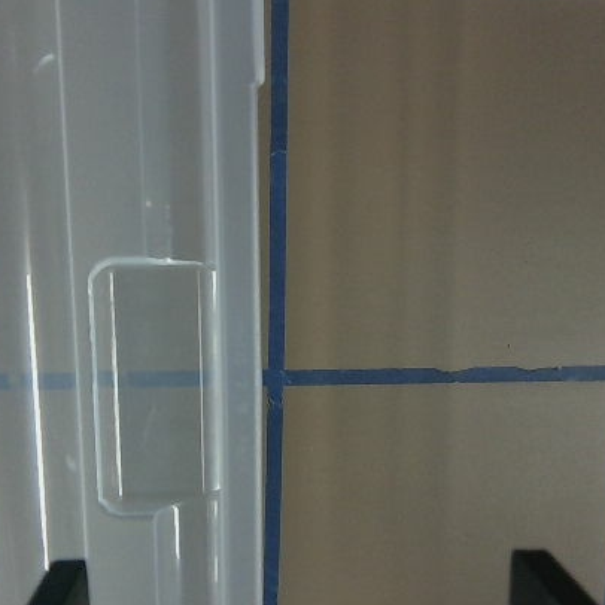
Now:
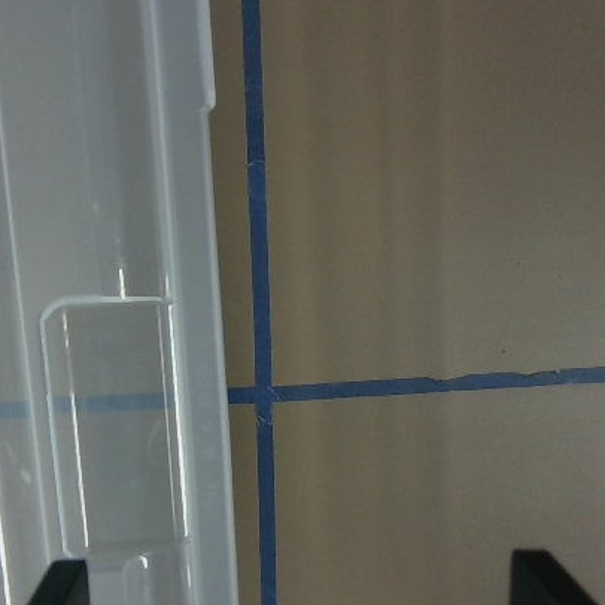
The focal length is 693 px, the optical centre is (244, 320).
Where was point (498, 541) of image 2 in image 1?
[496, 532]
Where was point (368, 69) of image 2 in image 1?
[390, 67]
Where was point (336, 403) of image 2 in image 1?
[344, 389]
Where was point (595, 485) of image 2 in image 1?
[591, 480]
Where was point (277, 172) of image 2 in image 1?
[299, 162]
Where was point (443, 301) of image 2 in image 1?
[452, 295]
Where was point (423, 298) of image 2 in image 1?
[434, 291]
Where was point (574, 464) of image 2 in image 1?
[572, 459]
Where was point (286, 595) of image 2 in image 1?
[288, 575]
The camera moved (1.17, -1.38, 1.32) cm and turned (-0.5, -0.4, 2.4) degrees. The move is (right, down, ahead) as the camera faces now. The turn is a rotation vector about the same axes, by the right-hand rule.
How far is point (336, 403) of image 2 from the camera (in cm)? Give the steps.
In image 1: (344, 389)
Lens distortion: small
Without the rotation = (344, 389) rotated by (0.5, 0.4, -2.4) degrees = (352, 379)
Shift in y = 379 - 403 = -24 px
Pixels from centre = 379 - 320 = 59 px
Depth = (focal length * move down - pixels from centre * move ahead) / shift = (693 * (-1.38) - 59 * 1.32) / (-24) = (-956.34 - 77.88) / (-24) = -1034.22 / (-24) = 43.1 cm
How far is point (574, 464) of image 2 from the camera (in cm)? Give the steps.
In image 1: (572, 459)
Lens distortion: small
Without the rotation = (572, 459) rotated by (0.5, 0.4, -2.4) degrees = (583, 439)
Shift in y = 439 - 464 = -25 px
Pixels from centre = 439 - 320 = 119 px
Depth = (focal length * move down - pixels from centre * move ahead) / shift = (693 * (-1.38) - 119 * 1.32) / (-25) = (-956.34 - 157.08) / (-25) = -1113.42 / (-25) = 44.5 cm
